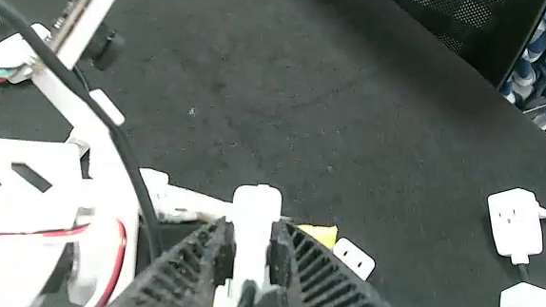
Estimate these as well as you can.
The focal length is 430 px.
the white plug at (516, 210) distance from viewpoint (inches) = 12.7
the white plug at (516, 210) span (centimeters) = 5.5
